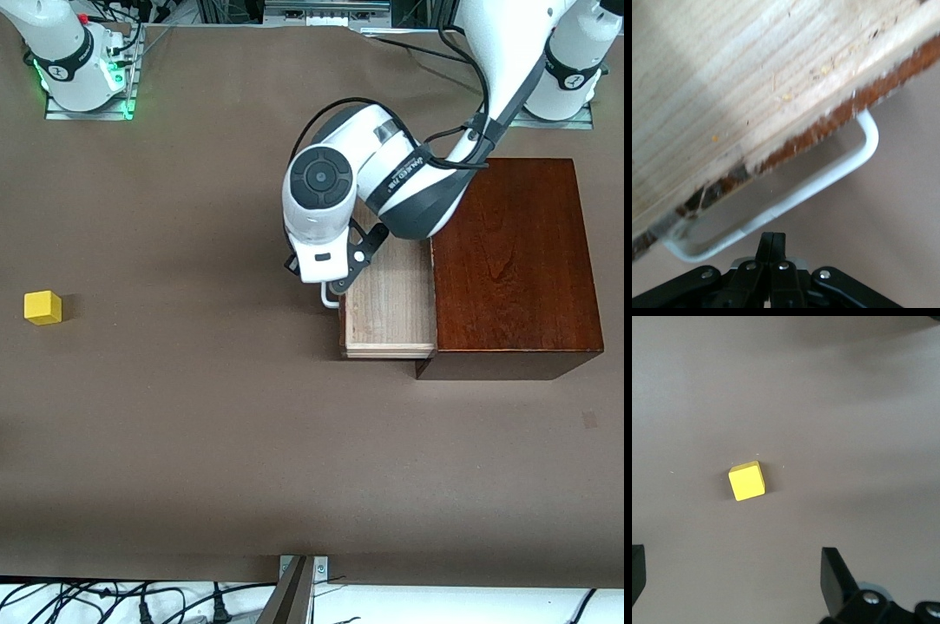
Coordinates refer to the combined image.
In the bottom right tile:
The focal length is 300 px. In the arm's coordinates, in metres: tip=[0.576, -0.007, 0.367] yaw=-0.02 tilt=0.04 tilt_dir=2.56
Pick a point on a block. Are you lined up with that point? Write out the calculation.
Block: at (747, 480)
Where the gripper would land: (754, 462)
Offset right in the picture ≈ -0.011 m
Offset up in the picture ≈ -0.027 m
Picture right, in the arm's axes = (cos(yaw), sin(yaw)) = (cos(-0.02), sin(-0.02)) = (1.000, -0.020)
Picture up, in the arm's axes = (-sin(yaw), cos(yaw)) = (0.020, 1.000)
Move = offset right * picture right + offset up * picture up = -0.011 * (1.000, -0.020) + (-0.027) * (0.020, 1.000) = (-0.012, -0.027) m
Target = tip + move = (0.576, -0.007) + (-0.012, -0.027) = (0.564, -0.034) m
Length of the move = sqrt((-0.012)^2 + (-0.027)^2) = 0.030 m
Lined up (within 0.02 m)? 0.030 >= 0.02, so no
